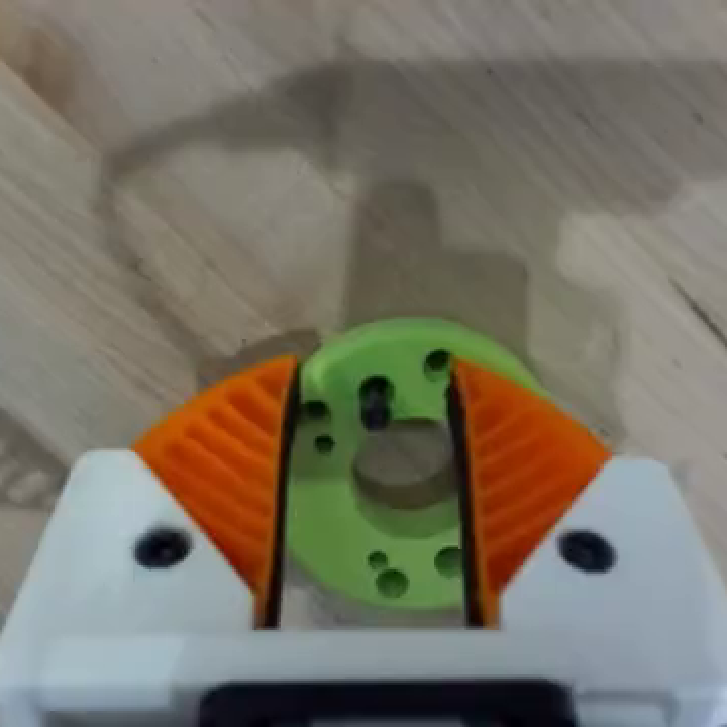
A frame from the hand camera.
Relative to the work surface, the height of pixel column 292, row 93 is 0.0 centimetres.
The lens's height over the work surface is 21.7 centimetres.
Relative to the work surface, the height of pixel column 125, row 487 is 10.6 centimetres.
